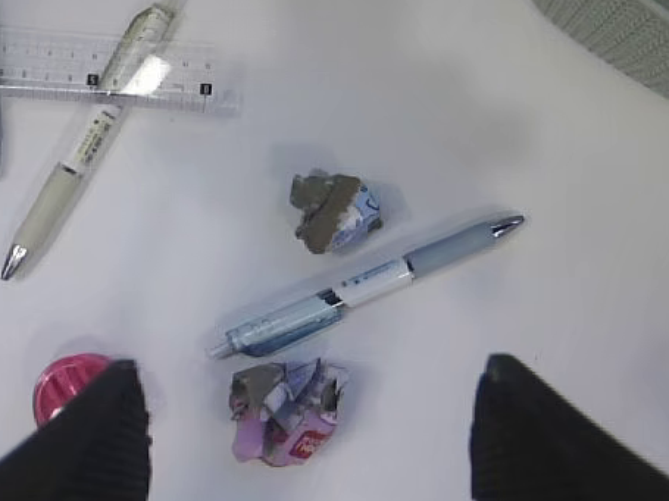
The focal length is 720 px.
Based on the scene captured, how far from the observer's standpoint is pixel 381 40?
33.0cm

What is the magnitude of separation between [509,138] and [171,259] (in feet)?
0.528

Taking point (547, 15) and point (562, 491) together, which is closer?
point (562, 491)

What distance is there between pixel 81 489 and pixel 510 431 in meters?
0.057

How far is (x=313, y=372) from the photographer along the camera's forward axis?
0.301 m

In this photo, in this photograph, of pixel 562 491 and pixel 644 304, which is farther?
pixel 644 304

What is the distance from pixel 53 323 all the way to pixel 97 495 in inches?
9.41

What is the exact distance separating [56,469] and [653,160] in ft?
1.005

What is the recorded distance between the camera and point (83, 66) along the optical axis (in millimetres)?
319

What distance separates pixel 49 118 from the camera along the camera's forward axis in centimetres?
32.2

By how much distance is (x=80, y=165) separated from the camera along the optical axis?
0.314 meters

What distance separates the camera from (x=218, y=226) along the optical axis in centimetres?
32.1

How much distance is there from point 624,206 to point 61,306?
0.829 ft

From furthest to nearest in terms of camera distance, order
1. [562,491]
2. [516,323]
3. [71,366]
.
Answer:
[516,323], [71,366], [562,491]

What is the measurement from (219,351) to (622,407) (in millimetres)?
174

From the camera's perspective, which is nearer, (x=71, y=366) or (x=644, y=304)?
(x=71, y=366)

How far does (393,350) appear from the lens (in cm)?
31.8

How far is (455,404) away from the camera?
316mm

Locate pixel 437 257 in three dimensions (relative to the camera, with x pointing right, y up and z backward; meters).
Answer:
(0.044, -0.003, -0.312)

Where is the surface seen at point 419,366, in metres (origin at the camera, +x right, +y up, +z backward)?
(0.037, -0.050, -0.317)

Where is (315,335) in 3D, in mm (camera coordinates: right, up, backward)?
(-8, -37, -317)

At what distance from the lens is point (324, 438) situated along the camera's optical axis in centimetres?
29.3

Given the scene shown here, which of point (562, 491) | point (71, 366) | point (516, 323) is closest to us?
point (562, 491)
